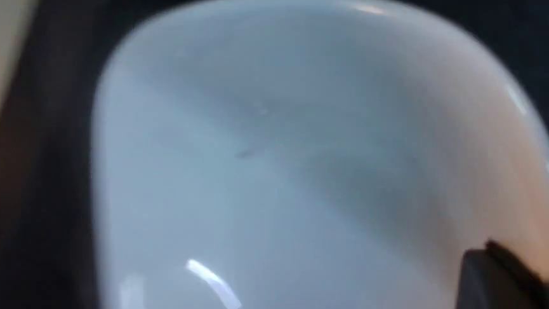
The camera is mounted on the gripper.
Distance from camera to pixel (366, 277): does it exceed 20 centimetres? no
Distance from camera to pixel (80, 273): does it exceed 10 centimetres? yes
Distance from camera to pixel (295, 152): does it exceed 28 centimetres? no
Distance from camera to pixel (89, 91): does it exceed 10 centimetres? yes
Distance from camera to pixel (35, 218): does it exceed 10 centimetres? yes
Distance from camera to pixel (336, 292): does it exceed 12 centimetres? yes
